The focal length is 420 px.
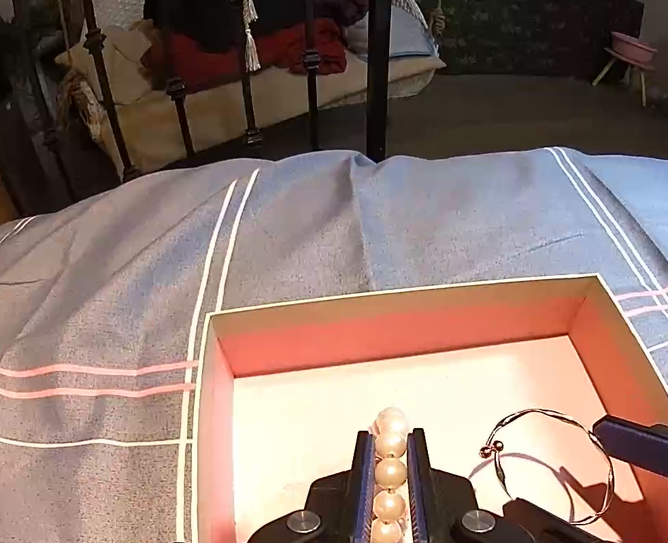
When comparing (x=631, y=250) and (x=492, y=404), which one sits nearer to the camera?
(x=492, y=404)

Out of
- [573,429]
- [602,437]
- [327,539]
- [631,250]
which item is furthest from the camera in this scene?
[631,250]

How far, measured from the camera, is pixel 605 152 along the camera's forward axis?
1482 mm

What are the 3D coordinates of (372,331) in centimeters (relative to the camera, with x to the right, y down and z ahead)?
(1.8, 2.9, 19.9)

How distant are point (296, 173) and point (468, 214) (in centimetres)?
14.1

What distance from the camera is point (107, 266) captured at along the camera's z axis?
10.47 inches

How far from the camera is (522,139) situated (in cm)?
153.0

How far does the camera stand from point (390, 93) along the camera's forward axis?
1214 millimetres

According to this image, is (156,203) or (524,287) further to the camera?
(156,203)

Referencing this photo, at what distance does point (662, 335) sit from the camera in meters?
0.21

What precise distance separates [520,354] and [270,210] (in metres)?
0.20

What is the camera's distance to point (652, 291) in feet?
0.78

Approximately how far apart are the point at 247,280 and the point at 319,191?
0.10 meters

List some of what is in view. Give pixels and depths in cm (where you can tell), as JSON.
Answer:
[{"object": "thin twisted metal bangle", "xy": [551, 465]}, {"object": "grey-blue bed sheet", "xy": [88, 317], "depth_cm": 22.5}, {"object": "white pearl bracelet", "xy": [391, 475]}]

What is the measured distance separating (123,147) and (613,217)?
27.48 inches

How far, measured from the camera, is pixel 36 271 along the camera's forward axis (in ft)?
0.91

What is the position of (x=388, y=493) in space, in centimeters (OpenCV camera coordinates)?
(1.4, 6.2, 10.4)

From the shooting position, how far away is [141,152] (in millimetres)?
1041
